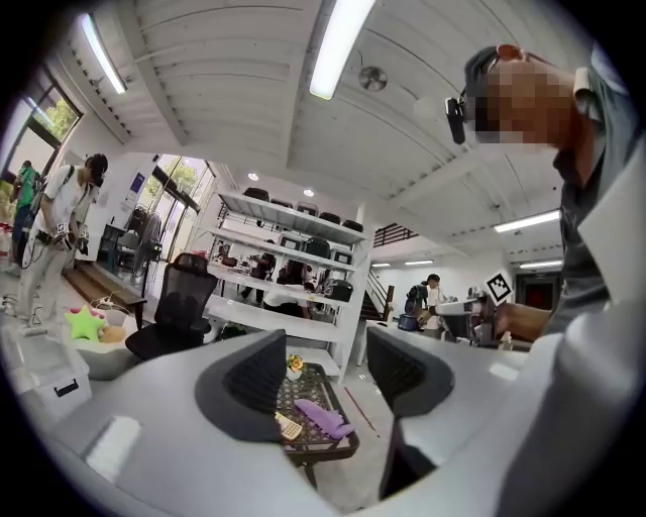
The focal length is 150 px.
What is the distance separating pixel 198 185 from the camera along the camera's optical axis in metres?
4.69

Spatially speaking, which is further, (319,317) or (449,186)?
(319,317)

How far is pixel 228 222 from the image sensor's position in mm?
6028

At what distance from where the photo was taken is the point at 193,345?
0.84 metres

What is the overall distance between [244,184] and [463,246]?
28.888 ft

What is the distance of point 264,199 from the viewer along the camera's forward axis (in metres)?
1.68

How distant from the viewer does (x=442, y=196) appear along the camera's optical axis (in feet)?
6.50

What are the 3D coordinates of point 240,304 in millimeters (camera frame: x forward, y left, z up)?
(1771, 1081, -623)

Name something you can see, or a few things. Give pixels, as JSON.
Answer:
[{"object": "calculator", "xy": [288, 425]}]

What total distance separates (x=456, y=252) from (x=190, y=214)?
9111mm

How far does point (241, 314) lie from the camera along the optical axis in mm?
1471

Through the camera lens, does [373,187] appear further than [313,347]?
Yes

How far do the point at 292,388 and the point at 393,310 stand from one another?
79.97 inches

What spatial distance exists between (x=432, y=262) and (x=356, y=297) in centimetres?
397.6

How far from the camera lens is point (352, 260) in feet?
6.47

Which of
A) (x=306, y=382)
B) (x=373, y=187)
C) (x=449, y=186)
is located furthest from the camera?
(x=373, y=187)

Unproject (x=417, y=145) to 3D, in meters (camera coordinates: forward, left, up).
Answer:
(1.361, -1.074, 1.279)

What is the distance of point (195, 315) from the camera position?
1.02 meters
